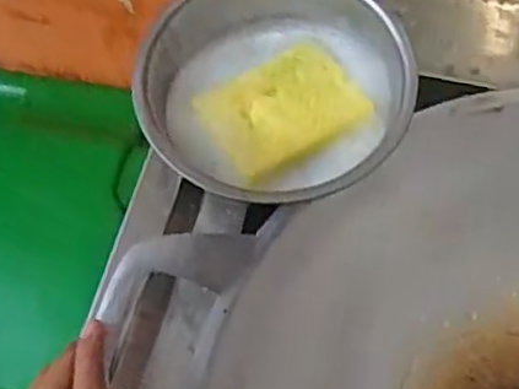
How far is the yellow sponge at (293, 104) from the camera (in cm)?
50.7
